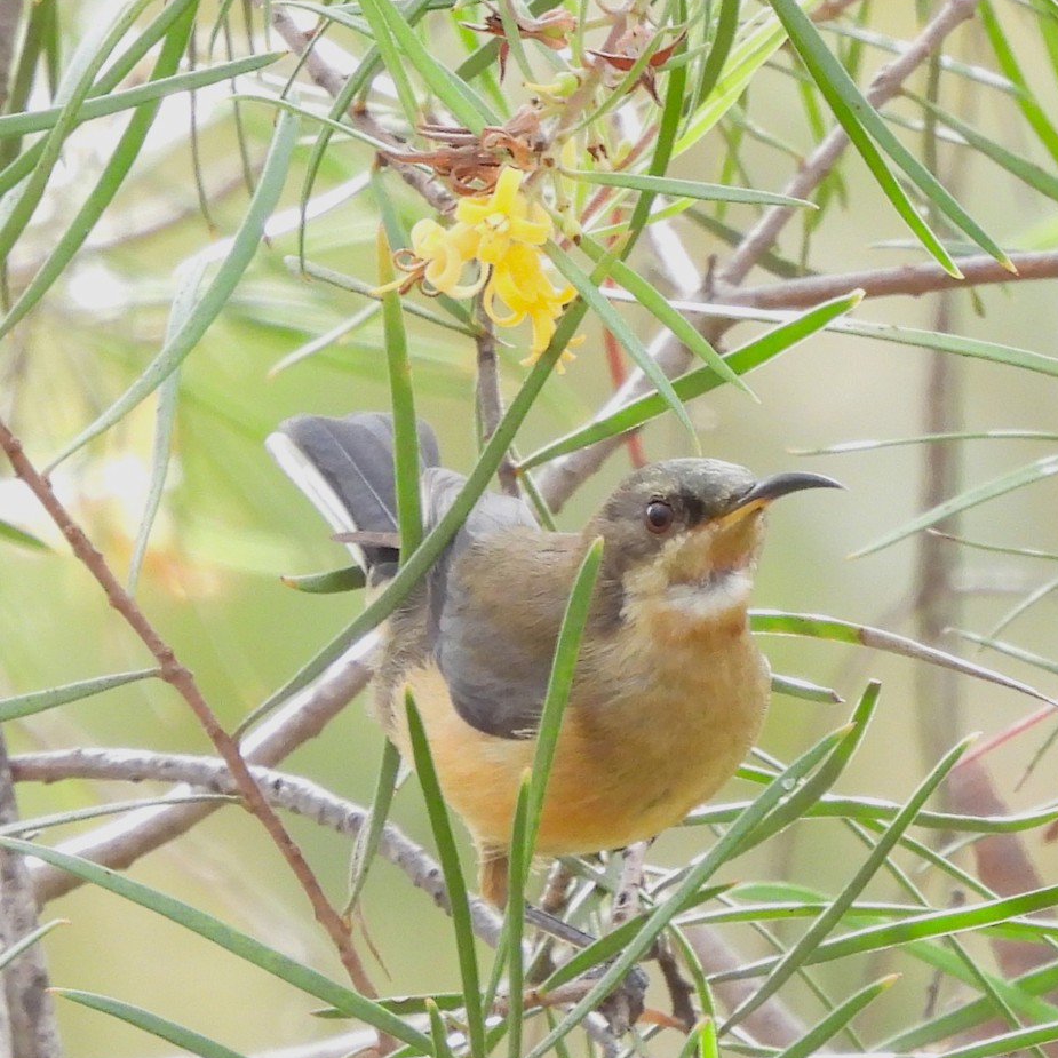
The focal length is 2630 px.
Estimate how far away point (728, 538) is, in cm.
40.7
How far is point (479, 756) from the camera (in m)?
0.430
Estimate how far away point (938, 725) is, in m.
0.482
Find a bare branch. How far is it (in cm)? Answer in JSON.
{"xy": [190, 814], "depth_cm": 39.6}
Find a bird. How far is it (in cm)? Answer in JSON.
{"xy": [510, 622], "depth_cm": 44.1}
